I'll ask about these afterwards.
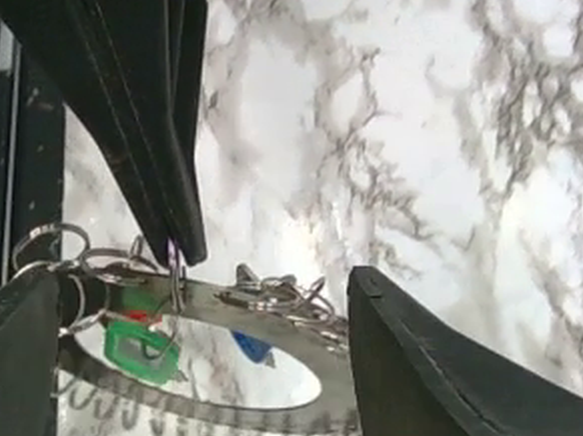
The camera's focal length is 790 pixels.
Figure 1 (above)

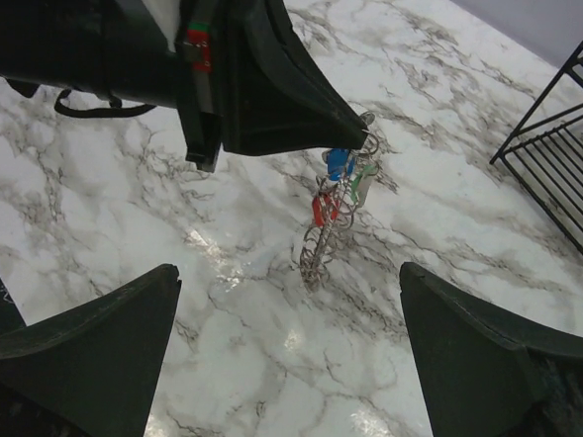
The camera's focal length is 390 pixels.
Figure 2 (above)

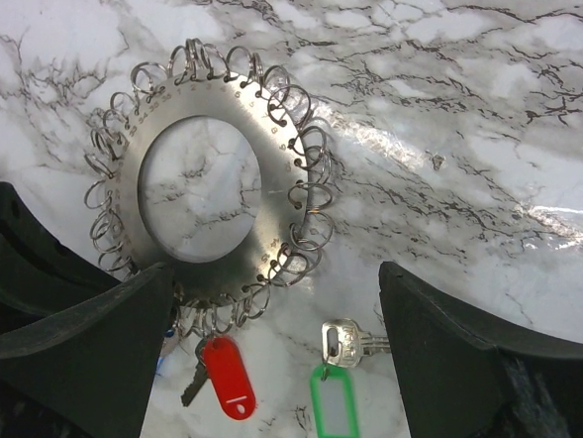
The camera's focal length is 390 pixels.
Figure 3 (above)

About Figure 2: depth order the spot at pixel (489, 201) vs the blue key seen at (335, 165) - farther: the spot at pixel (489, 201)
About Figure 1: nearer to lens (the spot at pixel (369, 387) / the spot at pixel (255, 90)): the spot at pixel (369, 387)
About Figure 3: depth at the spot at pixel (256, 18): 217mm
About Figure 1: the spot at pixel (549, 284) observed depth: 489mm
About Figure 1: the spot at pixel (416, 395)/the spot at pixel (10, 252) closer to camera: the spot at pixel (416, 395)
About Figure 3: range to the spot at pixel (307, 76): 206mm
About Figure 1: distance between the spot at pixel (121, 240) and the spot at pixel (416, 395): 408mm
